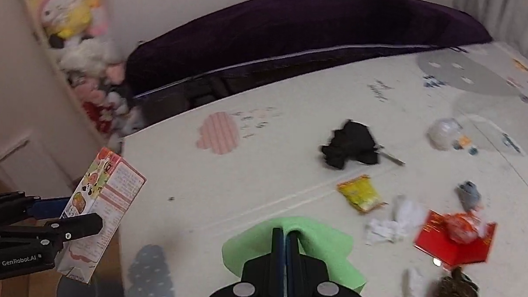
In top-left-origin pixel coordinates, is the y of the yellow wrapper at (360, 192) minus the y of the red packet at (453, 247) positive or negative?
negative
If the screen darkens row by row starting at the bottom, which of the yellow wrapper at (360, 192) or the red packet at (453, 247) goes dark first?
the red packet
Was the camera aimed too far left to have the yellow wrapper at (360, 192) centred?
yes
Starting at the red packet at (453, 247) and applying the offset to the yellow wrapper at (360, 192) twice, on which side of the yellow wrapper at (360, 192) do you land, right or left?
left
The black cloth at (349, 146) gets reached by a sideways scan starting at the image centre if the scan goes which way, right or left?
right
